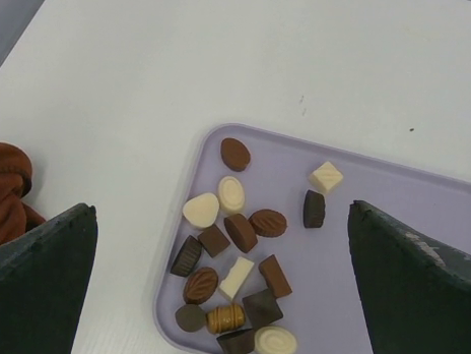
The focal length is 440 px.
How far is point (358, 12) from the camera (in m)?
0.56
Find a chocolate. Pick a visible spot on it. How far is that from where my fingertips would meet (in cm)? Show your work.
Where the fingertips would meet: at (221, 211), depth ≈ 14.9 cm
Chocolate: at (200, 286), depth ≈ 37.0 cm
Forward = object depth - fingertip depth = 37.0 - 14.9 = 22.1 cm
Right of the fingertips ≈ -2.1 cm
Down from the fingertips ≈ 9.1 cm
Straight-line distance = √(forward² + right² + down²) = √(22.1² + (-2.1)² + 9.1²) = 24.0 cm
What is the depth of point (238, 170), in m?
0.44
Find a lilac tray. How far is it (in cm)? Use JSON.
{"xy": [443, 205], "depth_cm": 44.2}
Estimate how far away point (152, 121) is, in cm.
45.9
